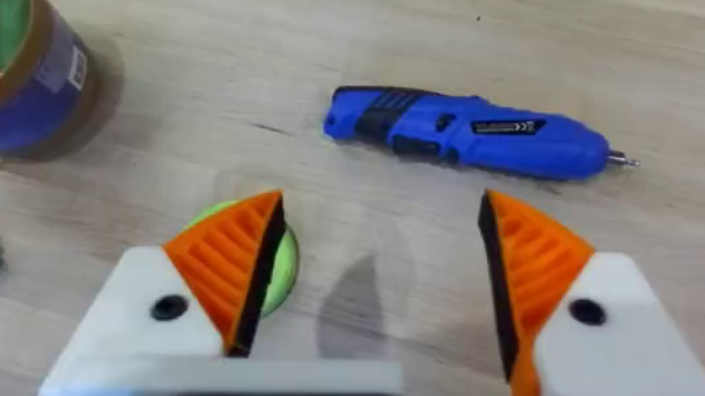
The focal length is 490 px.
> How much more remote from the camera is the point at (78, 217) than the point at (248, 209) in centimetres?
The front-to-back separation from the point at (248, 209) back to the point at (78, 217) is 22.3cm.
> Which is farther out, the blue screwdriver at (466, 127) or the point at (273, 72)?
In terms of distance to the camera, between the blue screwdriver at (466, 127) and the point at (273, 72) the larger belongs to the point at (273, 72).
> Which is closer: the point at (420, 0), the point at (364, 107)?
From the camera's viewpoint, the closer of the point at (420, 0) and the point at (364, 107) is the point at (364, 107).
> How far off is the point at (440, 331) from whoever took this picture in centimetres?
Along the camera's viewing axis, the point at (440, 331) is 34.8cm out.
> Are the camera and the point at (690, 154) more than 17cm apart? Return a boolean.
True
> What is the direct line distance between the blue screwdriver at (466, 127) and the point at (273, 72) in centimetres?
Taking depth into account, the blue screwdriver at (466, 127) and the point at (273, 72) are 17.8cm apart.
